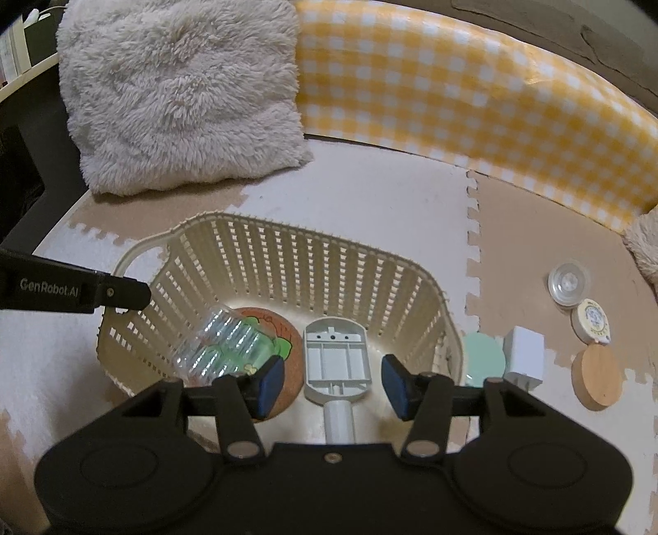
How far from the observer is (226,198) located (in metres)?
0.365

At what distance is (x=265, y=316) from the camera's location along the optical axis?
0.829 feet

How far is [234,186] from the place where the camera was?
0.381 m

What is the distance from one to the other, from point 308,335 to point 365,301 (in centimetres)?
5.0

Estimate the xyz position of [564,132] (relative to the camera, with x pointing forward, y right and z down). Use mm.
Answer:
(292, 312, -208)

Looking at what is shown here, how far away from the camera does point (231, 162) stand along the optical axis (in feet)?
1.120

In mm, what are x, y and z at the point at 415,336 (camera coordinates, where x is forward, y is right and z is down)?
(203, 55, 35)

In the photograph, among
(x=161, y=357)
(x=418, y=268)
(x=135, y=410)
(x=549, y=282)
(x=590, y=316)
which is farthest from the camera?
(x=549, y=282)

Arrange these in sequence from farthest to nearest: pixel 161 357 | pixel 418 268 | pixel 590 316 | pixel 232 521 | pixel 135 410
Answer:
pixel 590 316 > pixel 161 357 > pixel 418 268 > pixel 135 410 > pixel 232 521

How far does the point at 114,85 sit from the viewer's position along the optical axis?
0.239 m

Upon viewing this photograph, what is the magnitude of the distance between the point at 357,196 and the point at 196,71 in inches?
9.90

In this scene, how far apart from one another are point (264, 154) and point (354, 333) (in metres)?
0.254

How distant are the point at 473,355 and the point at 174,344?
9.53 inches

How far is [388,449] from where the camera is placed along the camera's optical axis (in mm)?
56

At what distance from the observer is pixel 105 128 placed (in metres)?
0.276

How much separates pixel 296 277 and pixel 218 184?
239 mm

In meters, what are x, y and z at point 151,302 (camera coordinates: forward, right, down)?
(0.190, -0.131, 0.012)

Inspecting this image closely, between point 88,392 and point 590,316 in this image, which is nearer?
point 88,392

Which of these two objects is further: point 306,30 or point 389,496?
point 306,30

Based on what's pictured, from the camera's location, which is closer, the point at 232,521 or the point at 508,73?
the point at 232,521

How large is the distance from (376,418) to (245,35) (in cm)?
39.9

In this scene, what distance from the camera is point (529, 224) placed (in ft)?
1.153

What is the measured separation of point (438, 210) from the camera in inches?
14.00
